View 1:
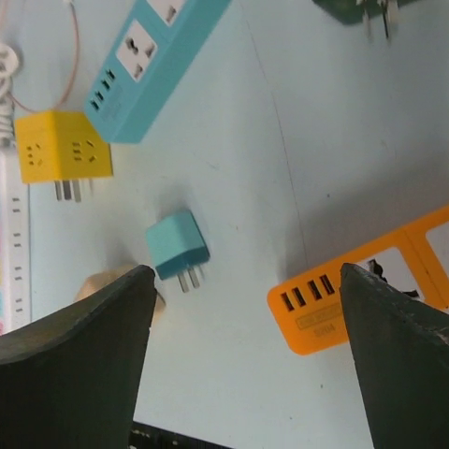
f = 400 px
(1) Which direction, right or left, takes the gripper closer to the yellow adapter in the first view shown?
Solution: Left
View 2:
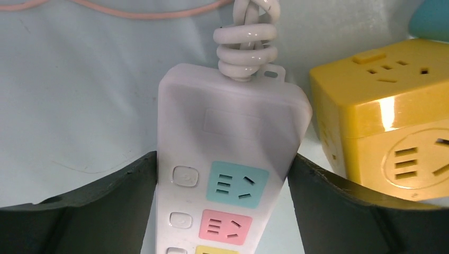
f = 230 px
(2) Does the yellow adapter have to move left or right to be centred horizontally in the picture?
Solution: Left
